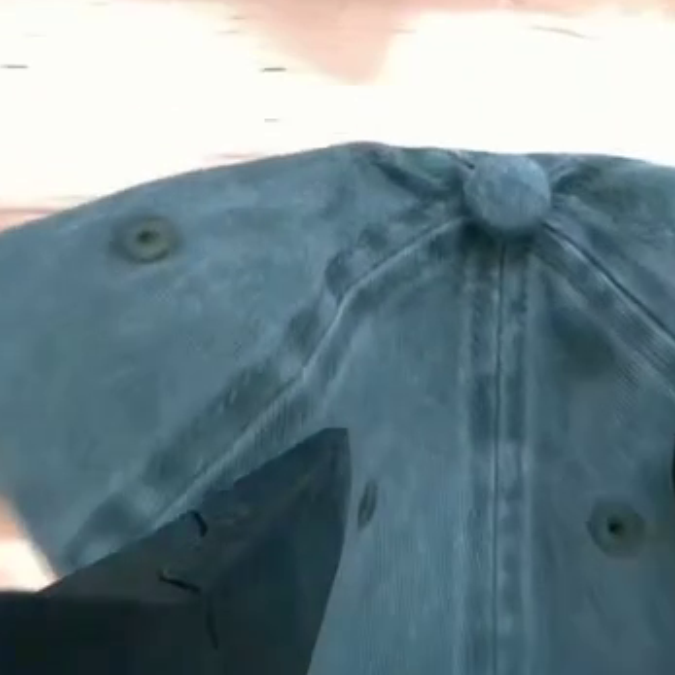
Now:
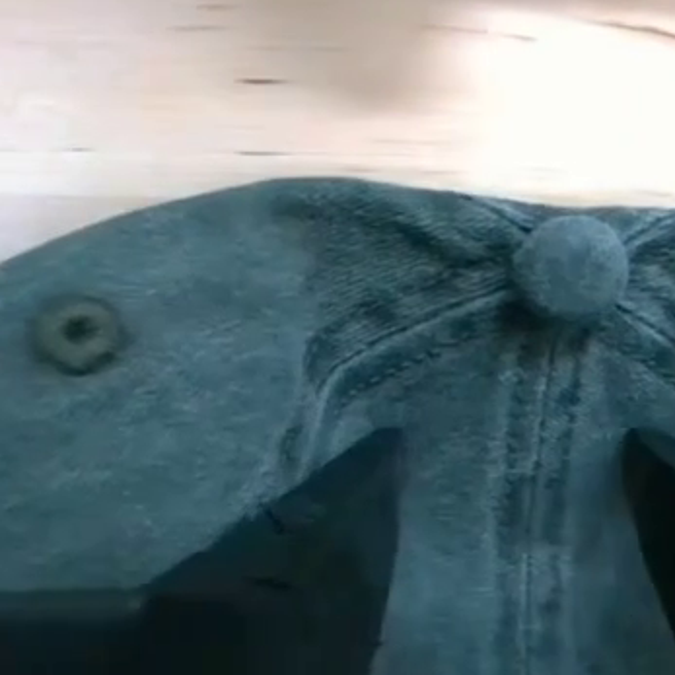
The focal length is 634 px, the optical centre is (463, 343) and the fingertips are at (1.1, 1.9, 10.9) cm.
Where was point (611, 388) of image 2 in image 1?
[549, 298]
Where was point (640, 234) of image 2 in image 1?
[560, 169]
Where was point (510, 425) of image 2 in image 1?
[474, 331]
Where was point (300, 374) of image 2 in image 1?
[319, 282]
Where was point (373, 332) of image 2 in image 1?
[374, 256]
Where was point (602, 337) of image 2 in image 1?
[538, 253]
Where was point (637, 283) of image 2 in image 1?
[561, 208]
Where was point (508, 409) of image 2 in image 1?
[472, 318]
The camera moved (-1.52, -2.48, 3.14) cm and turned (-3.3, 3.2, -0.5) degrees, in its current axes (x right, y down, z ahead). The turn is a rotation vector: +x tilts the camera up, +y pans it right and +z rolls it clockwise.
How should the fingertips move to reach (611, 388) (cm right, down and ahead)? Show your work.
Match in image 1: (549, 298)
Lens distortion: small
Without the rotation = (549, 298) rotated by (3.3, -3.2, 0.5) degrees = (514, 262)
Parallax in y = 262 - 388 = -126 px
Pixels from centre = 262 - 343 = -81 px
Depth = (focal length * move down - pixels from centre * move ahead) / parallax = (634 * (-2.48) - (-81) * 3.14) / (-126) = (-1572.32 - (-254.34)) / (-126) = -1317.98 / (-126) = 10.5 cm
Right of the camera = (x - centre x) * depth / focal length = (611 - 463) * 10.5 / 634 = 2.5 cm
Down from the camera = (y - centre y) * depth / focal length = (388 - 343) * 10.5 / 634 = 0.7 cm
Offset = (right, down, depth) - fingertips = (2.5, 0.7, 10.5) - (1.1, 1.9, 10.9) = (1.4, -1.2, -0.4) cm
If I closed now, would that point be between the fingertips? maybe
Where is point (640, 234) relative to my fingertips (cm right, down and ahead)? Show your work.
Match in image 1: (560, 169)
Lens distortion: small
Without the rotation = (560, 169) rotated by (3.3, -3.2, 0.5) degrees = (527, 131)
Parallax in x = 527 - 640 = -113 px
Pixels from centre = 527 - 463 = 64 px
Depth = (focal length * move right - pixels from centre * move ahead) / parallax = (634 * (-1.52) - 64 * 3.14) / (-113) = (-963.68 - 200.96) / (-113) = -1164.64 / (-113) = 10.3 cm
Right of the camera = (x - centre x) * depth / focal length = (640 - 463) * 10.3 / 634 = 2.9 cm
Down from the camera = (y - centre y) * depth / focal length = (234 - 343) * 10.3 / 634 = -1.8 cm
Offset = (right, down, depth) - fingertips = (2.9, -1.8, 10.3) - (1.1, 1.9, 10.9) = (1.8, -3.7, -0.6) cm
If I closed now, would that point be between the fingertips? no
